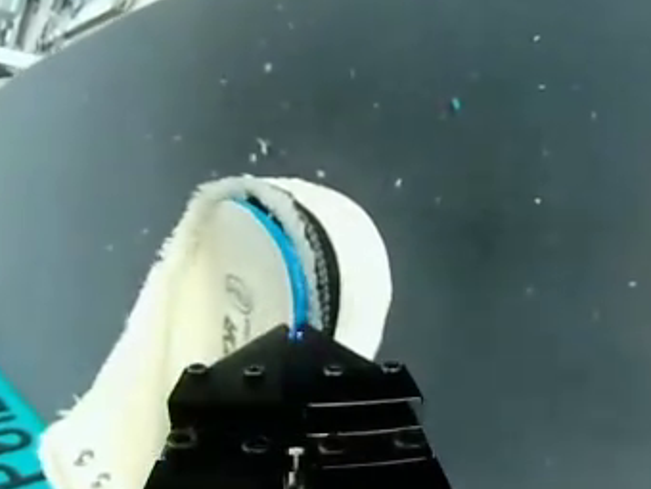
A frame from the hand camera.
[request] How far back from the spot at pixel (586, 186) is the spot at pixel (399, 257) along the optical axis?
[A] 1.3 in
[B] 0.6 in
[reply] [A] 1.3 in
[request] What is the depth value of the spot at pixel (454, 198)?
[A] 18.5 in
[B] 10.1 in
[C] 5.5 in
[reply] [C] 5.5 in
[request] Distance from camera: which is greater, the spot at pixel (2, 328) or the spot at pixel (129, 280)?
[A] the spot at pixel (129, 280)
[B] the spot at pixel (2, 328)
[reply] [B] the spot at pixel (2, 328)
